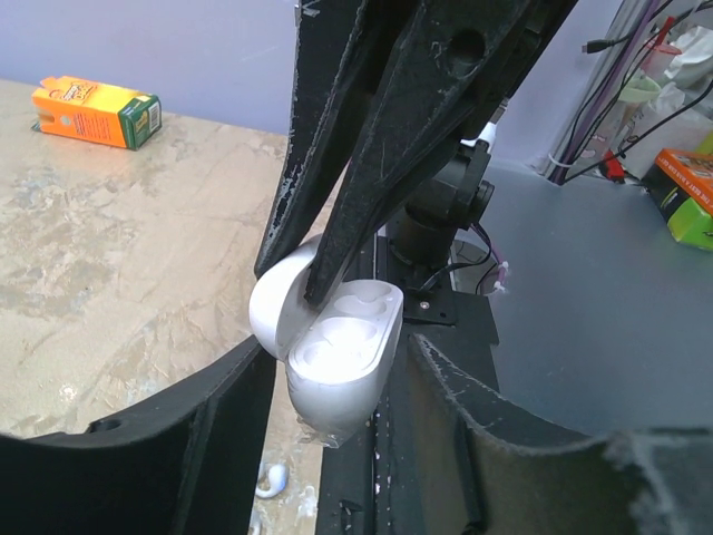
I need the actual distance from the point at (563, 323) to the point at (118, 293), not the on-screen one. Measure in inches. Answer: 17.5 in
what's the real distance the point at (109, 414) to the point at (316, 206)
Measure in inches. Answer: 11.2 in
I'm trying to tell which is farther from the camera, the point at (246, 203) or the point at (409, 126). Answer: The point at (246, 203)
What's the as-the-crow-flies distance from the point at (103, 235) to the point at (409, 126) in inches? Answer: 17.1 in
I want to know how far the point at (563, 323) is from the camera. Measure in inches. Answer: 18.4 in
